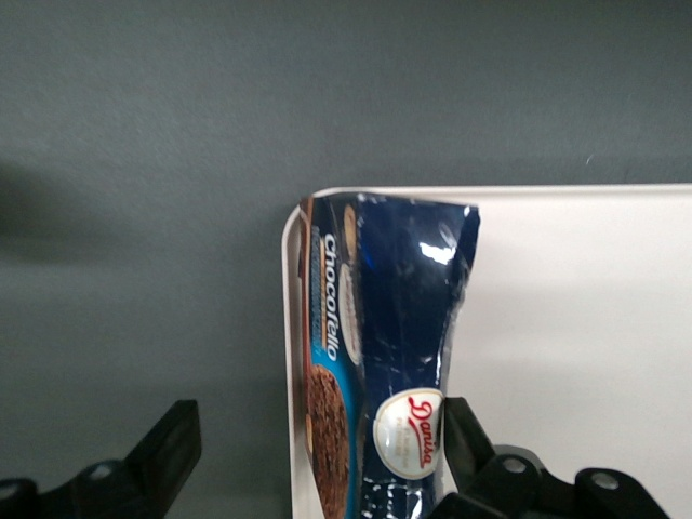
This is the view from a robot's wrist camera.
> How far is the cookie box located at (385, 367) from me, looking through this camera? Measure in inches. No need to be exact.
Around 5 in.
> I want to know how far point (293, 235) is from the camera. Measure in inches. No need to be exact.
Somewhere near 9 in.
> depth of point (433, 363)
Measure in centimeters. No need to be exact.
Maybe 14 cm.
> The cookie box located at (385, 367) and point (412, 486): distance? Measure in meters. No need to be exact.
Approximately 0.04 m.
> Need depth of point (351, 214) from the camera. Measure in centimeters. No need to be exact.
14 cm from the camera.
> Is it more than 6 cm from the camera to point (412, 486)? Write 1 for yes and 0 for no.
1
